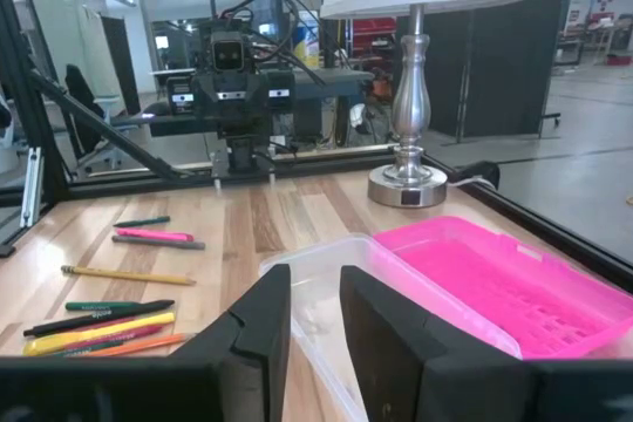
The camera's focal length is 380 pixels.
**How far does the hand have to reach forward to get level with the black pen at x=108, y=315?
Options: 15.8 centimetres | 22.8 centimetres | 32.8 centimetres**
22.8 centimetres

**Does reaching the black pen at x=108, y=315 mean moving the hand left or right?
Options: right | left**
left

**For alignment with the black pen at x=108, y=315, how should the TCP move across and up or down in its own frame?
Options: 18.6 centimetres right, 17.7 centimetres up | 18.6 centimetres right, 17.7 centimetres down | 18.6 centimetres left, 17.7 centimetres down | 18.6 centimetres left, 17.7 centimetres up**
18.6 centimetres left, 17.7 centimetres down

